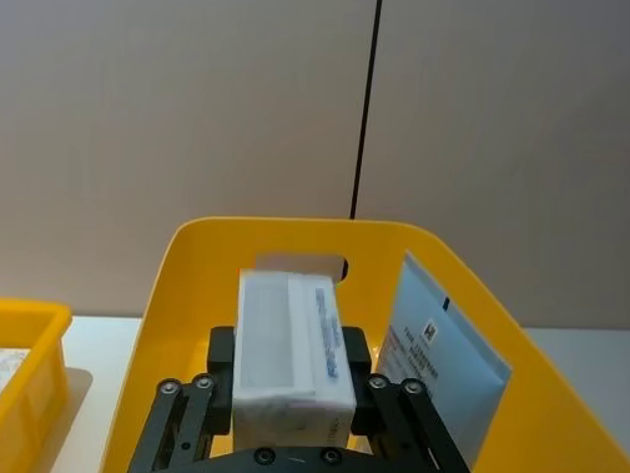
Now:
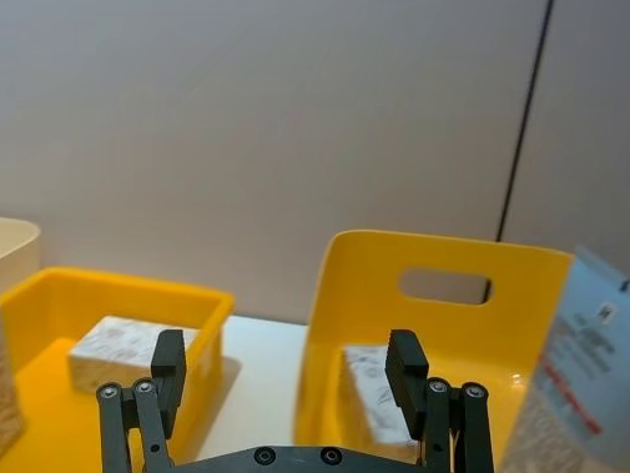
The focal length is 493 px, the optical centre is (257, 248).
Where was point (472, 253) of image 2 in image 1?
[326, 233]
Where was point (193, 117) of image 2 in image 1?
[3, 98]
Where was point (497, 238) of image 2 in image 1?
[351, 213]
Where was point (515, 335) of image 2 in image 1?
[374, 309]
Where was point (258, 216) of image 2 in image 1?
[99, 207]
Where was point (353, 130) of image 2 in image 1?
[192, 106]
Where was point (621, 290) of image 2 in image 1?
[443, 308]
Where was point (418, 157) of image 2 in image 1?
[265, 134]
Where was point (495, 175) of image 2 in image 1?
[345, 149]
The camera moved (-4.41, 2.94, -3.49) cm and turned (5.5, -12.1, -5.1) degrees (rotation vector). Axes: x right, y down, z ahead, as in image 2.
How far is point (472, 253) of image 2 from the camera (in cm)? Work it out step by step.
In image 1: (326, 233)
Lens distortion: small
Without the rotation = (326, 233) rotated by (-5.5, 12.1, 5.1) degrees = (436, 292)
Parallax in y = 292 - 253 = 39 px
Pixels from centre = 292 - 248 = 44 px
Depth = (focal length * move down - pixels from centre * move ahead) / parallax = (493 * 2.94 - 44 * (-3.49)) / 39 = (1449.42 - (-153.56)) / 39 = 1602.98 / 39 = 41.1 cm
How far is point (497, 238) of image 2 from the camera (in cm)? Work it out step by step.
In image 1: (351, 213)
Lens distortion: small
Without the rotation = (351, 213) rotated by (-5.5, 12.1, 5.1) degrees = (466, 274)
Parallax in y = 274 - 238 = 36 px
Pixels from centre = 274 - 248 = 26 px
Depth = (focal length * move down - pixels from centre * move ahead) / parallax = (493 * 2.94 - 26 * (-3.49)) / 36 = (1449.42 - (-90.74)) / 36 = 1540.16 / 36 = 42.8 cm
